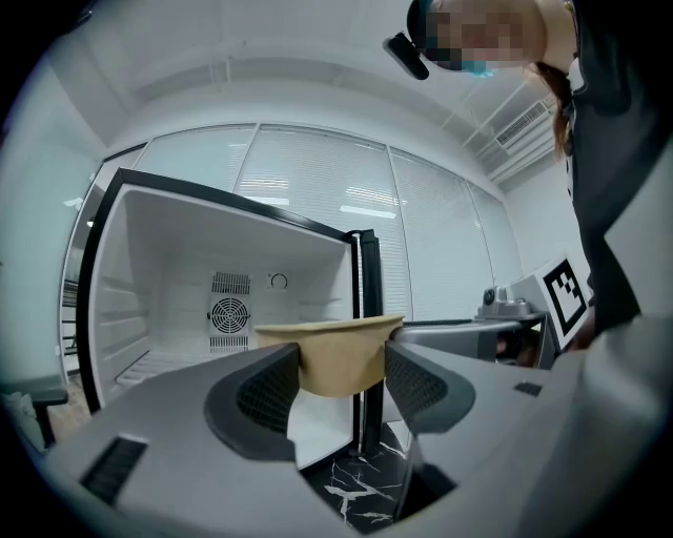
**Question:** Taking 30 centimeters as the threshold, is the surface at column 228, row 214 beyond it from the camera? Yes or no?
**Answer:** no

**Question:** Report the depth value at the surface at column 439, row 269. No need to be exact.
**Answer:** approximately 100 centimeters

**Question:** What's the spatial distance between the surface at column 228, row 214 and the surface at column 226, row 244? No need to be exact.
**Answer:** approximately 11 centimeters

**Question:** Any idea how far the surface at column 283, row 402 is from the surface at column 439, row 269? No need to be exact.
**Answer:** approximately 118 centimeters

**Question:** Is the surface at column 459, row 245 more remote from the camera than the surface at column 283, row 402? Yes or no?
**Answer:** yes

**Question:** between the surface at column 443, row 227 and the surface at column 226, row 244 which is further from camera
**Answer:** the surface at column 443, row 227

